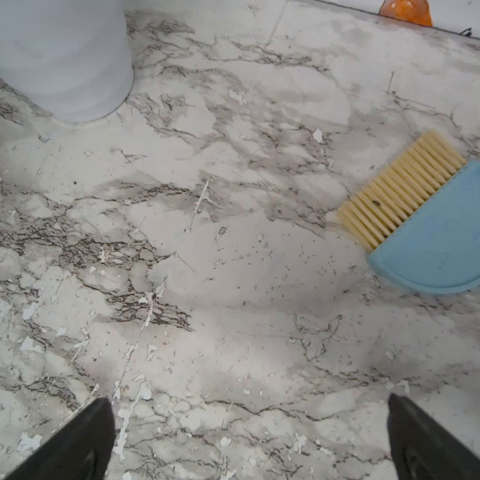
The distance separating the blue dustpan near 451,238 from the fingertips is 20.6 cm.
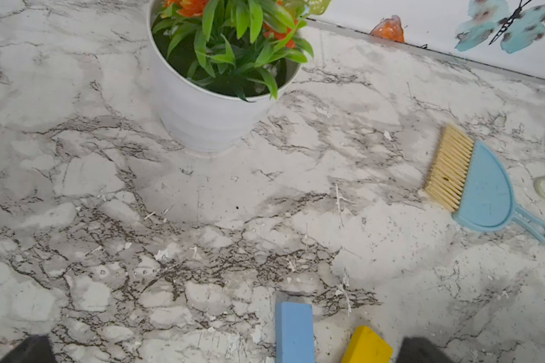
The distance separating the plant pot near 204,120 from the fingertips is 20.4 cm.
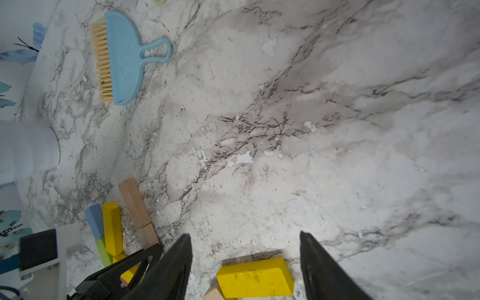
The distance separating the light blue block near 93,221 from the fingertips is 38.0 cm.
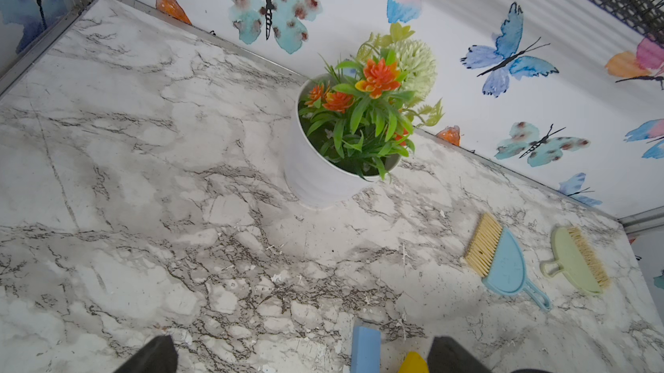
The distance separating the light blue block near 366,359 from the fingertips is 24.1 cm.
